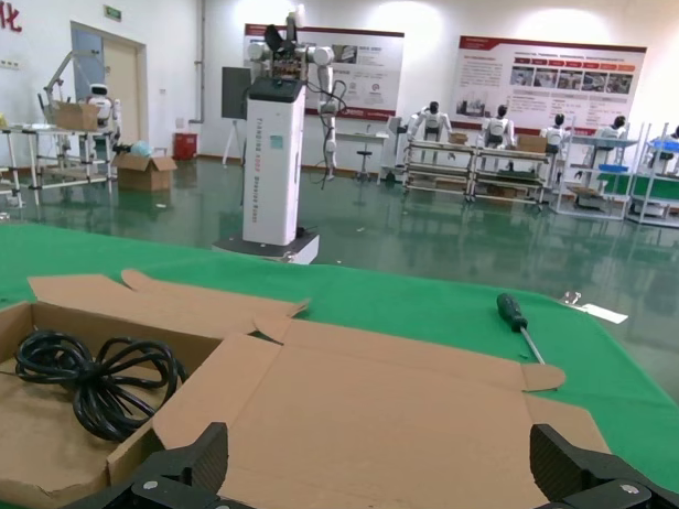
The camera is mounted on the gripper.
- I want the one farther from the camera, the white pillar kiosk at 275,165 or the point at 476,159.
- The point at 476,159
- Estimate the camera's range to the point at 45,355.
- Approximately 0.43 meters
- Measure how far the white pillar kiosk at 275,165 and the point at 255,50 are from each other.
- Approximately 0.72 meters
- Is the point at 343,7 in excess of 3.7 meters from the lens? Write 1 for yes and 0 for no.
- 1
- Would the point at 191,104 be farther from the viewpoint than the point at 73,31? Write 1 for yes and 0 for no.
- 1
- Okay, the point at 255,50 versus the point at 577,51: which one's closer to the camera?
- The point at 255,50
